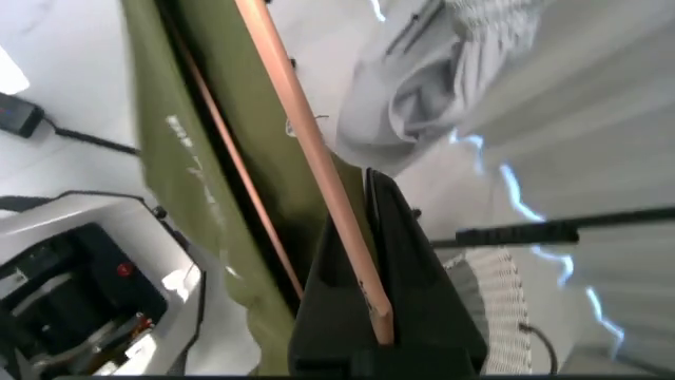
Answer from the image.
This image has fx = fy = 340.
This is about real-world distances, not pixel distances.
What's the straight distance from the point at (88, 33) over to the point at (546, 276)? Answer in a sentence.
The distance of the point at (88, 33) from the point at (546, 276) is about 195.0 centimeters.

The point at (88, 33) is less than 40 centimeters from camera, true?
No

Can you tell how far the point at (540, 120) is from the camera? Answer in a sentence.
The range from the camera to the point at (540, 120) is 114.2 centimeters.

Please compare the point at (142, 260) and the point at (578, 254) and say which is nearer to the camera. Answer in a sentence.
Measured from the camera, the closer of the point at (142, 260) and the point at (578, 254) is the point at (142, 260).

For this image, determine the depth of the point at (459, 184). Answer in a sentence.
The photo places the point at (459, 184) at a depth of 140.5 centimeters.

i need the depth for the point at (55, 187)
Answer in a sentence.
From the lens, the point at (55, 187) is about 95.5 centimeters away.

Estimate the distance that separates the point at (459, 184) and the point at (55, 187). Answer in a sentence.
distance from the point at (459, 184) to the point at (55, 187) is roughly 137.8 centimeters

